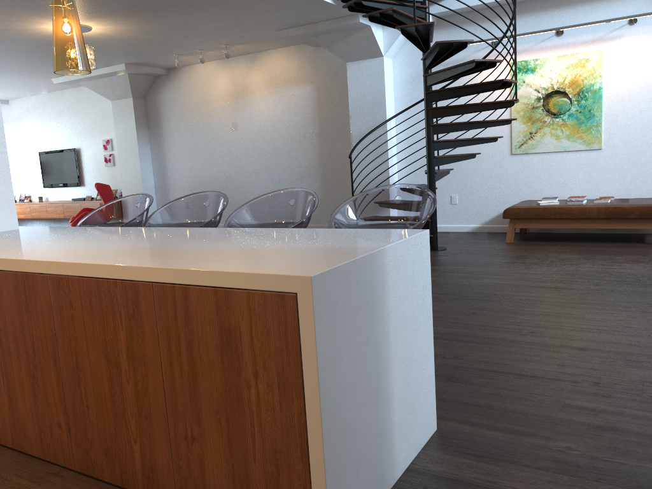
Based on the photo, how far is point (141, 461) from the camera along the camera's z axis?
2019 mm

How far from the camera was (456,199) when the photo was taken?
8.11m

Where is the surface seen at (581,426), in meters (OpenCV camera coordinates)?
(1.06, 0.76, 2.34)

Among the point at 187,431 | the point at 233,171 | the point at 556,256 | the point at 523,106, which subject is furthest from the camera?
the point at 233,171

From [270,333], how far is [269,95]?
27.4 feet

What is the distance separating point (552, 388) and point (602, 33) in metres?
5.73

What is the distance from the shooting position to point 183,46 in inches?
339

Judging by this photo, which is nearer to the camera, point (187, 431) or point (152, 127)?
point (187, 431)

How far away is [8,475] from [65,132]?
1145cm

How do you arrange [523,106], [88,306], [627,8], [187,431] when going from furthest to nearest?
[523,106] → [627,8] → [88,306] → [187,431]

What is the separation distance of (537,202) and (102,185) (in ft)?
23.9

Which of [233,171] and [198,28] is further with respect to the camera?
[233,171]

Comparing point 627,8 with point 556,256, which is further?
point 627,8

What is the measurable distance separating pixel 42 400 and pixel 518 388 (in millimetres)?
2142

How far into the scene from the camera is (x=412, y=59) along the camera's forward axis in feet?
26.6

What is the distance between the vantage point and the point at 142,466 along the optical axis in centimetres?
202

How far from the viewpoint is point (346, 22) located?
7449 millimetres

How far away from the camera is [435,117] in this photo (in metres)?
6.55

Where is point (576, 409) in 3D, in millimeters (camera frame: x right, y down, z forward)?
(1108, 731, 2497)

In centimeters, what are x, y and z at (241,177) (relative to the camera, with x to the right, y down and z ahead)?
(-150, -119, 1002)

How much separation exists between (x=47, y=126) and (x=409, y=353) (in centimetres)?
1266

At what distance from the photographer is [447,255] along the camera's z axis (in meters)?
6.37

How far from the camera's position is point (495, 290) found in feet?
15.4
